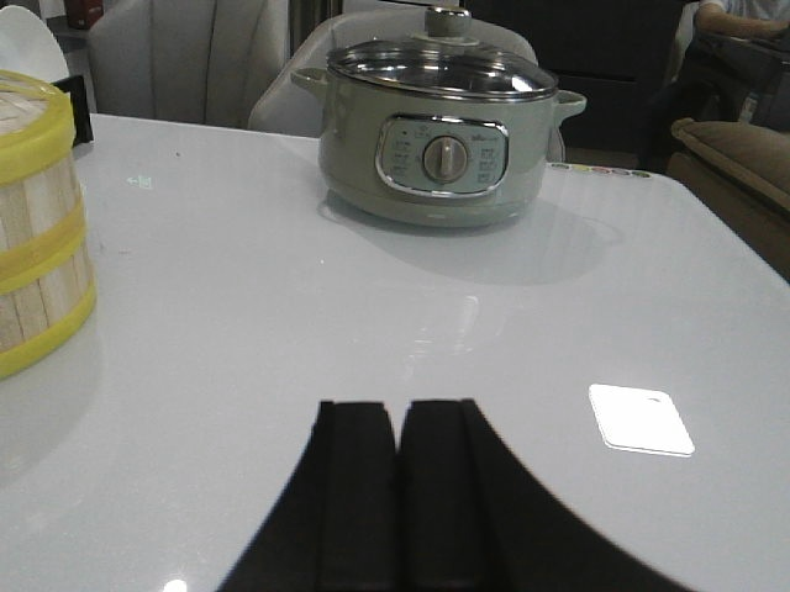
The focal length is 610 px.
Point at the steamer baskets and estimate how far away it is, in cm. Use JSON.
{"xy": [37, 234], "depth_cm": 36.6}
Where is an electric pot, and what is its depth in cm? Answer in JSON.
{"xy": [432, 141], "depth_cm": 54.4}
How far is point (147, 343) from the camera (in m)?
0.41
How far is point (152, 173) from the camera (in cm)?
68.7
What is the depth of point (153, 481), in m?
0.31
